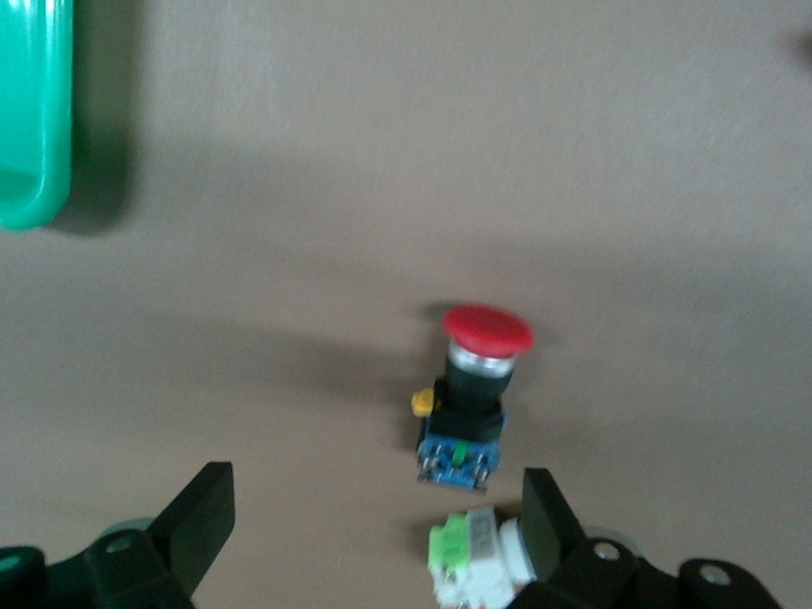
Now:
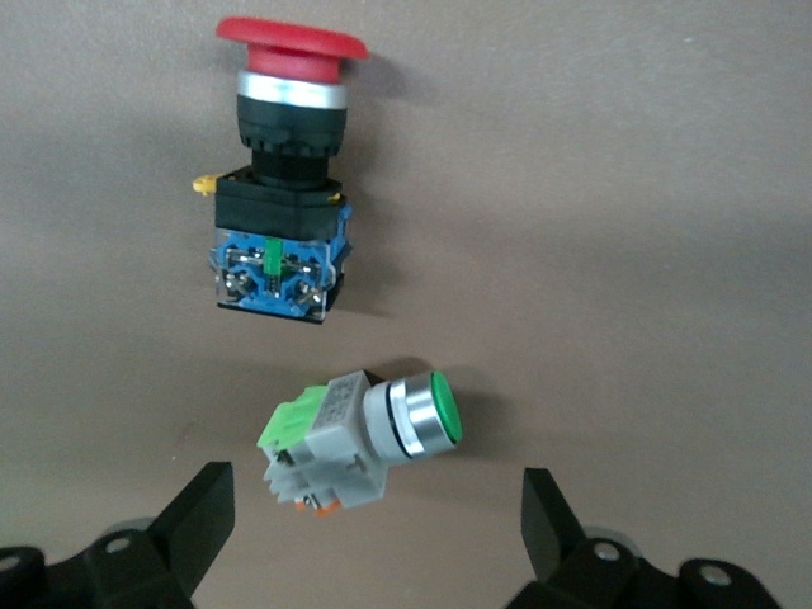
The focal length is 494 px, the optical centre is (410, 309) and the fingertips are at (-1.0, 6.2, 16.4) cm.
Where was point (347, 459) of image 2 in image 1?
[495, 580]
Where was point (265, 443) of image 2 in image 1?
[434, 562]
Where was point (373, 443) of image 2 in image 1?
[511, 568]
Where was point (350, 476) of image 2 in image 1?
[496, 590]
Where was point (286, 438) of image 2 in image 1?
[451, 562]
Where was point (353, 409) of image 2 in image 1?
[496, 544]
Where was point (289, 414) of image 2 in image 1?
[444, 538]
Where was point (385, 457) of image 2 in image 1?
[518, 578]
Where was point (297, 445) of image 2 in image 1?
[462, 570]
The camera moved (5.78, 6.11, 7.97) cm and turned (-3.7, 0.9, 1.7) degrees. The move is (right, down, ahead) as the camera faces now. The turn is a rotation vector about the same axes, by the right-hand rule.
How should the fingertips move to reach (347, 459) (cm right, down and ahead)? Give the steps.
Same point in image 1: (495, 580)
Lens distortion: small
Without the rotation = (495, 580) rotated by (3.7, -0.9, -1.7) degrees = (492, 537)
Disparity in x = 492 − 347 = 145 px
Pixels from centre = 492 − 410 = 82 px
Depth = (focal length × move right − pixels from centre × move ahead) / disparity = (494 × 5.78 − 82 × 7.97) / 145 = (2855.32 − 653.54) / 145 = 2201.78 / 145 = 15.2 cm
Right of the camera = (x − centre x) × depth / focal length = (347 − 410) × 15.2 / 494 = -1.9 cm
Down from the camera = (y − centre y) × depth / focal length = (459 − 309) × 15.2 / 494 = 4.6 cm
From the fingertips = (right, down, depth) − fingertips = (-1.9, 4.6, 15.2) − (-1.0, 6.2, 16.4) = (-0.9, -1.6, -1.2) cm
Between the fingers? maybe
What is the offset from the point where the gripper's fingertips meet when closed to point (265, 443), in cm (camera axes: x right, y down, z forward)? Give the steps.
Same point in image 1: (434, 562)
Lens distortion: small
Without the rotation = (434, 562) rotated by (3.7, -0.9, -1.7) degrees = (432, 522)
Disparity in x = 432 − 265 = 167 px
Pixels from centre = 432 − 410 = 22 px
Depth = (focal length × move right − pixels from centre × move ahead) / disparity = (494 × 5.78 − 22 × 7.97) / 167 = (2855.32 − 175.34) / 167 = 2679.98 / 167 = 16.0 cm
Right of the camera = (x − centre x) × depth / focal length = (265 − 410) × 16.0 / 494 = -4.7 cm
Down from the camera = (y − centre y) × depth / focal length = (443 − 309) × 16.0 / 494 = 4.3 cm
From the fingertips = (right, down, depth) − fingertips = (-4.7, 4.3, 16.0) − (-1.0, 6.2, 16.4) = (-3.7, -1.9, -0.4) cm
Between the fingers? no
